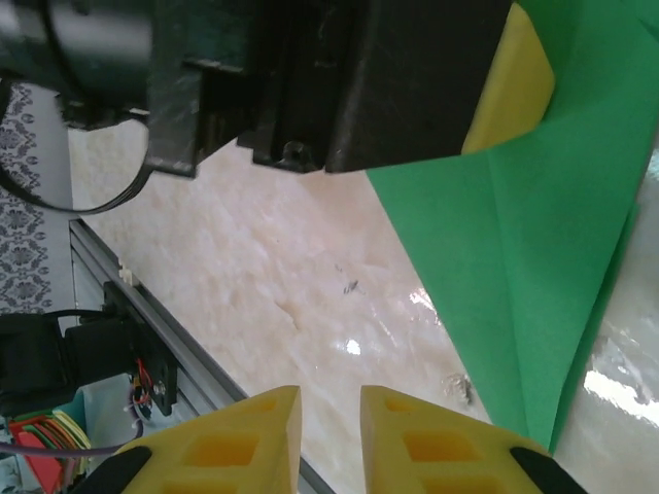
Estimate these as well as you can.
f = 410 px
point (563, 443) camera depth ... 13.5 centimeters.
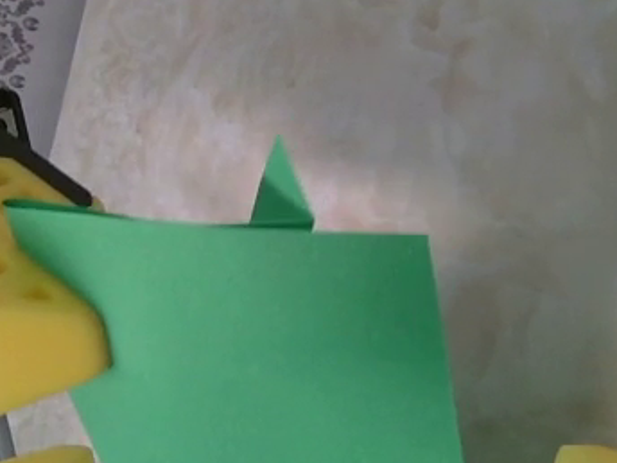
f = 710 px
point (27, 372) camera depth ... 13.4 centimeters.
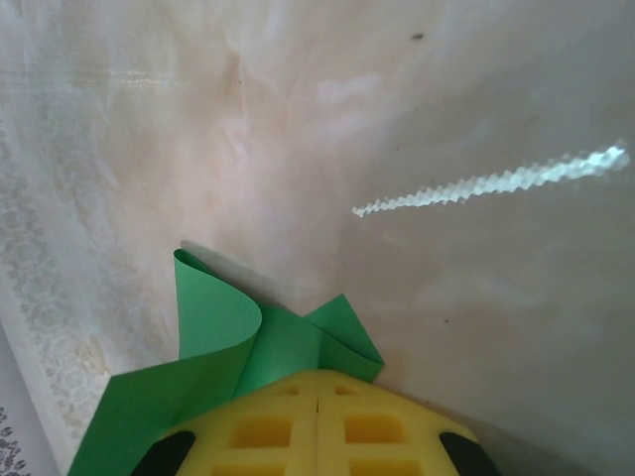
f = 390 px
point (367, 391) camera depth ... 7.8 centimeters.
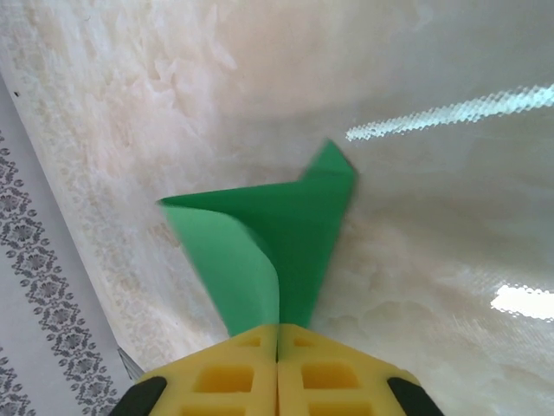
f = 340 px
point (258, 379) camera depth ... 6.3 centimeters.
